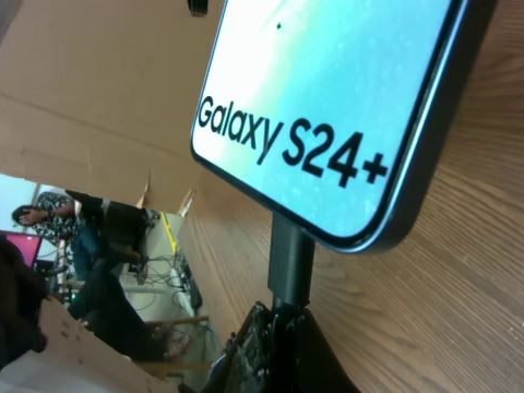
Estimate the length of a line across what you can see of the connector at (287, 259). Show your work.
True size: about 1.1 cm
Edge pixels: (269, 258), (312, 262)
Size in the image = sqrt((312 - 269)^2 + (262 - 258)^2) = 43 px
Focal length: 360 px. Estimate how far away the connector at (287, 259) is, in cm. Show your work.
Distance = focal length * true size / size in the image = 360 * 1.1 / 43 = 9.2 cm
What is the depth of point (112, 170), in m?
0.768
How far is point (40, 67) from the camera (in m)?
0.626
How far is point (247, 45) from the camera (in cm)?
8.8
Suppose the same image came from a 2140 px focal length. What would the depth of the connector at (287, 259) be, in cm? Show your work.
Distance = focal length * true size / size in the image = 2140 * 1.1 / 43 = 54.7 cm
